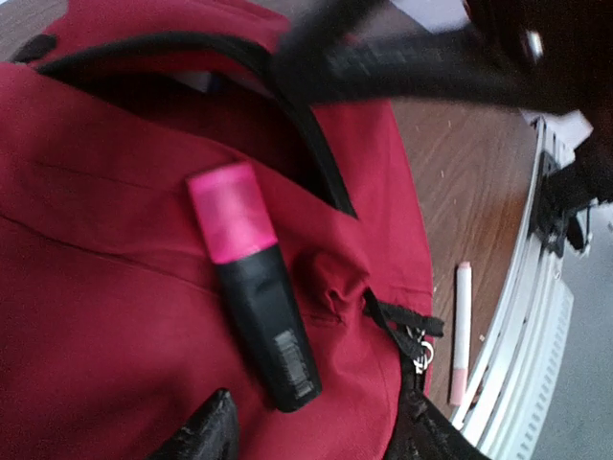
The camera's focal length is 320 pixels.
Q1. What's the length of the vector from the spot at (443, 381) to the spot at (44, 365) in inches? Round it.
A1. 10in

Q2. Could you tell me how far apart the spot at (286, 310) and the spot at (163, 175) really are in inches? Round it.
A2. 3in

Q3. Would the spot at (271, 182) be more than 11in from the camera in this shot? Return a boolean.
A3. false

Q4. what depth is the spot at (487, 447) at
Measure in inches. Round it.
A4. 8in

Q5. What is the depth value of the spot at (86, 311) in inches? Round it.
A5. 4in

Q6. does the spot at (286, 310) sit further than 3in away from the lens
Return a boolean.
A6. true

